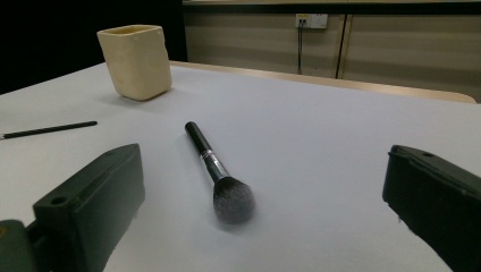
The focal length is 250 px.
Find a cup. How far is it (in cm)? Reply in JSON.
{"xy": [133, 43], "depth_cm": 36.7}
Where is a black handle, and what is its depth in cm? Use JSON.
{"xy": [193, 130], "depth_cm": 29.9}
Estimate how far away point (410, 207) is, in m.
0.077
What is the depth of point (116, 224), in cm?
7.1
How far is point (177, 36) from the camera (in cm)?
136.7
